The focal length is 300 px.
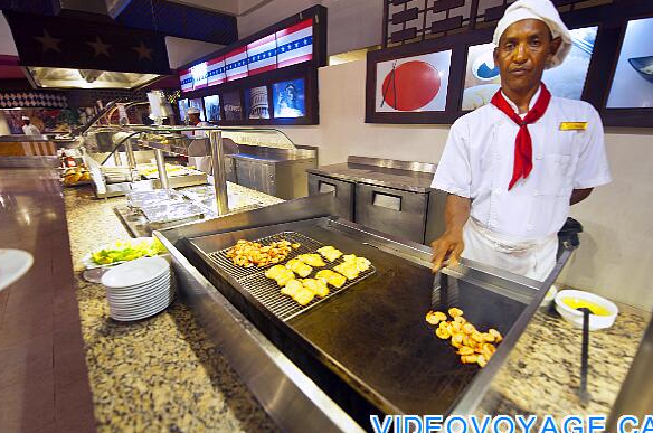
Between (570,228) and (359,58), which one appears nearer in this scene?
(570,228)

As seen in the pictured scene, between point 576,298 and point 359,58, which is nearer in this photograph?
point 576,298

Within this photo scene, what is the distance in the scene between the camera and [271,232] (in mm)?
1985

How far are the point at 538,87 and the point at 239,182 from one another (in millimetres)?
6371

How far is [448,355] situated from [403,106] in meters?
3.81

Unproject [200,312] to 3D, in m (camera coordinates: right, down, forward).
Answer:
(-0.50, 0.38, 1.19)

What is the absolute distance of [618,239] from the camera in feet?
9.03

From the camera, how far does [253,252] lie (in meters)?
1.66

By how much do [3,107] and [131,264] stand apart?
19174mm

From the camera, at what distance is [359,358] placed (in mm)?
978

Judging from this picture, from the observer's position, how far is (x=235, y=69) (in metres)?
7.38

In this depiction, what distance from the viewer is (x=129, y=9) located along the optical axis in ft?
20.7

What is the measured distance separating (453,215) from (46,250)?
5.82 meters

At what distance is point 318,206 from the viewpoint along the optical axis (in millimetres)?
2199

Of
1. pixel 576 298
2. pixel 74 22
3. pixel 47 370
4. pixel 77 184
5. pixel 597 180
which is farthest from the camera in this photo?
pixel 74 22

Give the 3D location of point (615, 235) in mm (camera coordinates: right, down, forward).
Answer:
(2714, 179, 2766)

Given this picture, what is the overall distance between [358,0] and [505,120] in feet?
13.8

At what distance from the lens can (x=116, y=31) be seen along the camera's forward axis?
425 centimetres

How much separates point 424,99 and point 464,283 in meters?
3.21

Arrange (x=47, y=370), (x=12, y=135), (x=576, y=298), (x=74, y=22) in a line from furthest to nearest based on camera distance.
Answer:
(x=12, y=135) > (x=74, y=22) > (x=47, y=370) > (x=576, y=298)

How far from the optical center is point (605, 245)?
2.83 m

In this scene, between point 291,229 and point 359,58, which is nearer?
point 291,229

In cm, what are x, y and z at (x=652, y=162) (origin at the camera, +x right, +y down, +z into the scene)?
(280, -46, 253)
